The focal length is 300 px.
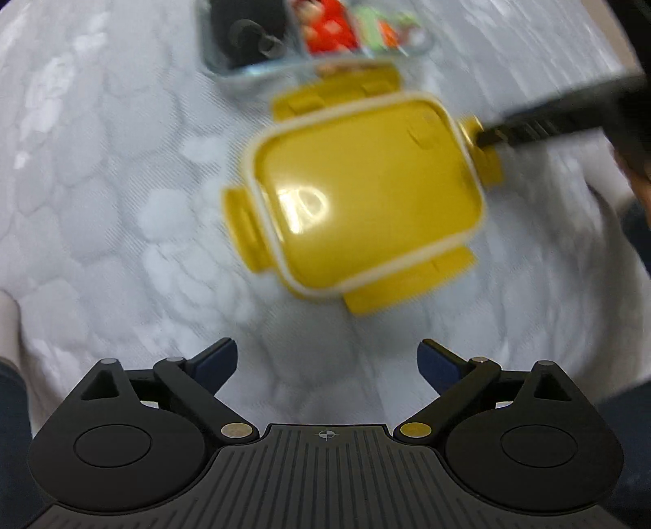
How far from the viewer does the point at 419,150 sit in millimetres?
229

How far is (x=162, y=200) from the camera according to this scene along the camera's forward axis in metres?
0.205

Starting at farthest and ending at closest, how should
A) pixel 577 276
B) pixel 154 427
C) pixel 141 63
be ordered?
pixel 577 276 → pixel 141 63 → pixel 154 427

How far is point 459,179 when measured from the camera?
0.233 m

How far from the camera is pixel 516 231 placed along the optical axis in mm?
242

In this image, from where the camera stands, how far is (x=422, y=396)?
231 mm

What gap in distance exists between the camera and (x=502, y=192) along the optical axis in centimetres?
24.0

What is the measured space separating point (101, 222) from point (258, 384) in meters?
0.183

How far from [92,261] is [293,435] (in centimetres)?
23.4

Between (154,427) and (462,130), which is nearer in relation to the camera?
(154,427)

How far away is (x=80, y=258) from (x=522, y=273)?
1.290 feet

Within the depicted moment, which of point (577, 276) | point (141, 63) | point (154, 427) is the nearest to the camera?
point (154, 427)

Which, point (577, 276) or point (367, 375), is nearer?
point (367, 375)

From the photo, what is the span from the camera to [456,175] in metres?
0.233

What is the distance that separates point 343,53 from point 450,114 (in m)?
0.111

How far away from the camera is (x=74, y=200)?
0.194 meters

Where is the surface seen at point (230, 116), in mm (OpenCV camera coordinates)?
(-75, -120, 212)

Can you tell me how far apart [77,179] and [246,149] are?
16.0 centimetres

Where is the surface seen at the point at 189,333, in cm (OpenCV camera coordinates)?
(-10.1, 4.8, 20.8)

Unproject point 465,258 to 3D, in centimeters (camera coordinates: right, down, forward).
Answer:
(11.4, -0.8, 23.0)

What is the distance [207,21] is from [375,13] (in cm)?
13.8

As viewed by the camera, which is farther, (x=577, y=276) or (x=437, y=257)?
(x=577, y=276)

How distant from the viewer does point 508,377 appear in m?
0.081
